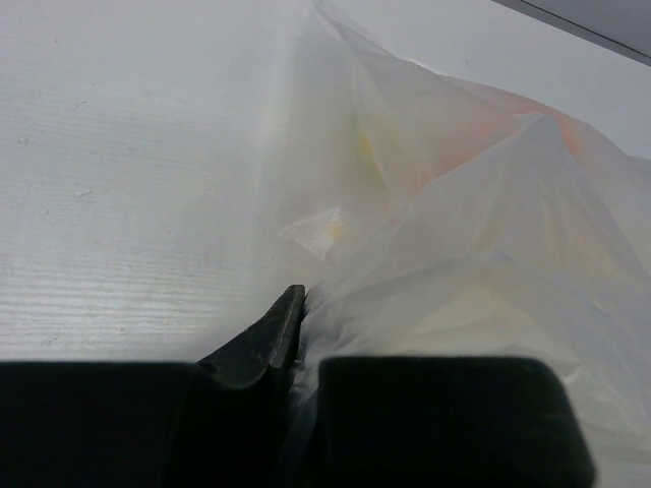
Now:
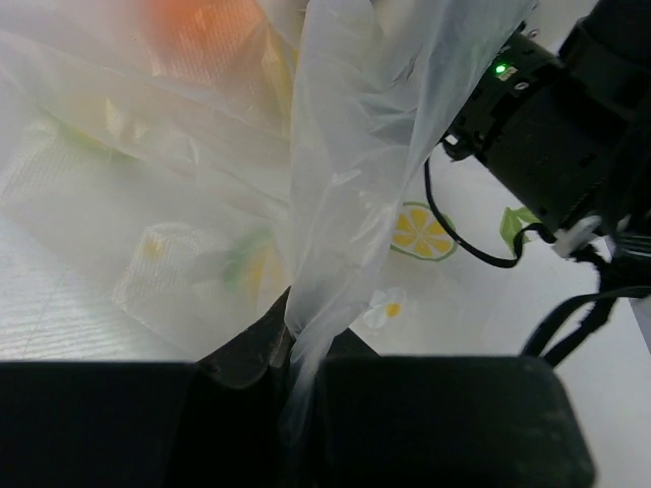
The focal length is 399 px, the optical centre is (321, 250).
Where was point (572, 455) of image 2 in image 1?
on the gripper
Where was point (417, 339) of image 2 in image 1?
hidden
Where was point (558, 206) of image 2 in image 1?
out of view
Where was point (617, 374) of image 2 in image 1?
out of view
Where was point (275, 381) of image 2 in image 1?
on the gripper
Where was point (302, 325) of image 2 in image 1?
on the gripper
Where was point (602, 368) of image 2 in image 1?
out of view
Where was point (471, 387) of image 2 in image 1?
on the gripper
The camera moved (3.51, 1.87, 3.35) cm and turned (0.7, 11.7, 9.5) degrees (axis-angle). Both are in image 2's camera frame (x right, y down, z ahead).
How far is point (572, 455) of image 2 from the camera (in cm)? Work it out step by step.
Same point in image 1: it moves with the camera, so can't triangulate
Depth ≈ 3.0 cm
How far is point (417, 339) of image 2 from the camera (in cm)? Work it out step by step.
Same point in image 1: hidden, so can't triangulate
Depth ≈ 32.1 cm
